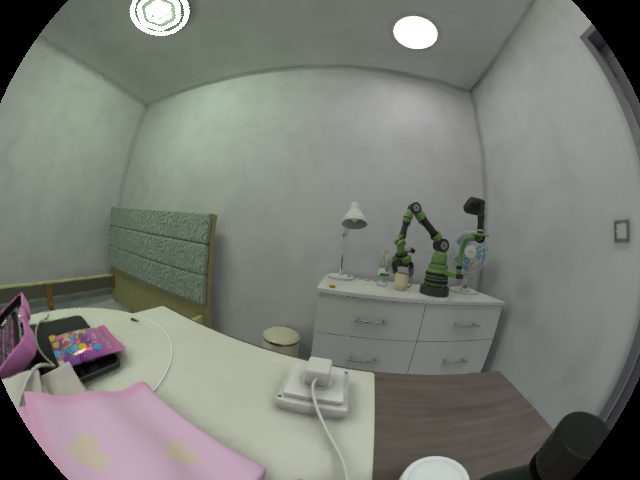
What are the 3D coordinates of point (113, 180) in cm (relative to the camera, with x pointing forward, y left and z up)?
(161.8, 255.7, 73.7)

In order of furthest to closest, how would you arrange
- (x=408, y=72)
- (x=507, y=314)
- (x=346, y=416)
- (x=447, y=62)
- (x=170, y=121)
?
(x=170, y=121), (x=408, y=72), (x=447, y=62), (x=507, y=314), (x=346, y=416)

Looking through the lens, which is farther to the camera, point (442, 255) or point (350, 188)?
point (350, 188)

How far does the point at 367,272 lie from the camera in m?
1.40

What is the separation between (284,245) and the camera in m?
1.47

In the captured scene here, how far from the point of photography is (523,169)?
0.81 metres

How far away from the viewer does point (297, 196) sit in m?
1.47

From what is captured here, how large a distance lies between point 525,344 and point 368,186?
1441 mm

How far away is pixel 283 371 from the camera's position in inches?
12.65

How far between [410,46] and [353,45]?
1.488ft

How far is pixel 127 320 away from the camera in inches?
12.39

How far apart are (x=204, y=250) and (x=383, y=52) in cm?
208.9

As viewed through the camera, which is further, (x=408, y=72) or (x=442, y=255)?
(x=408, y=72)

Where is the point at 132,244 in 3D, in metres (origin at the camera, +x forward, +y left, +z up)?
(1.454, 1.810, -0.043)

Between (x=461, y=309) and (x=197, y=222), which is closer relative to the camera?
(x=461, y=309)

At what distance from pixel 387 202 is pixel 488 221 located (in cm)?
83.7

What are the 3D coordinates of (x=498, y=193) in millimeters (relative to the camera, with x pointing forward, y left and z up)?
(1102, -1288, 336)

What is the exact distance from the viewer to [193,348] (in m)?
0.32

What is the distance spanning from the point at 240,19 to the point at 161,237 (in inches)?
73.55

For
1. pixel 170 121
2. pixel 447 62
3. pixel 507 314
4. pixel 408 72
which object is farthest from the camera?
pixel 170 121

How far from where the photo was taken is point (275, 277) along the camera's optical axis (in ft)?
4.84

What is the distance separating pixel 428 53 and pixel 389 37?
345 millimetres

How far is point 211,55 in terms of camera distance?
47.92 inches
